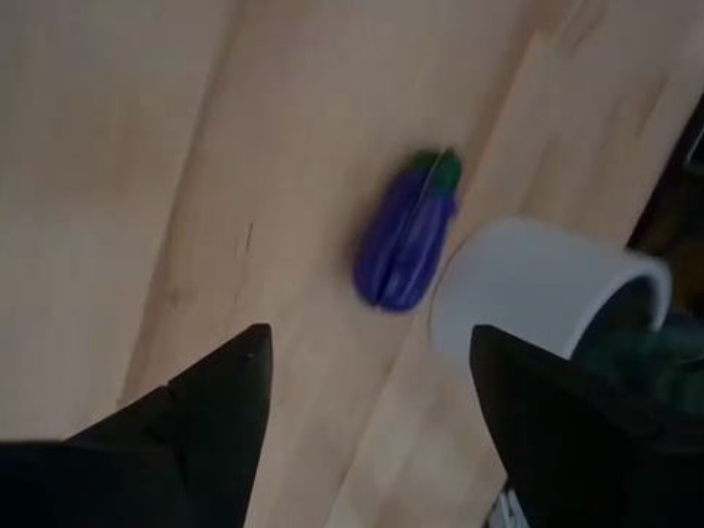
true distance the point at [610, 408] to the white pot at pixel [540, 286] (centimeters): 16.0
distant one of the point at [226, 72], the point at [610, 408]: point at [226, 72]
farther object (the point at [688, 93] | the white pot at pixel [540, 286]): point at [688, 93]
the purple eggplant at pixel [408, 241] depth (from camera) (centimeters): 19.2
the point at [434, 225] depth (centimeters): 19.4
range to the point at [533, 467] (centimeters): 8.2
depth to the point at [351, 383] (centimeters): 24.6
depth of the point at [31, 263] (centimeters): 14.0
